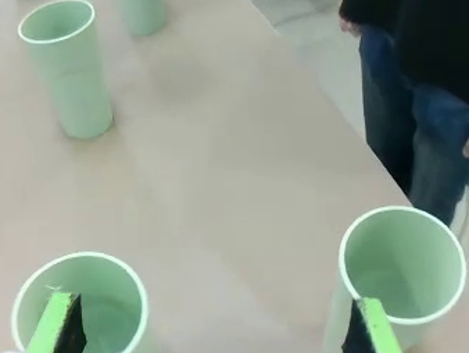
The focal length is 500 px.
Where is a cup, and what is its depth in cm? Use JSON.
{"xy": [78, 63], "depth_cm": 53.8}
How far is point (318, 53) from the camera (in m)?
2.169
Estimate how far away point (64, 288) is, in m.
0.337
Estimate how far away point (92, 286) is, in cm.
35.1
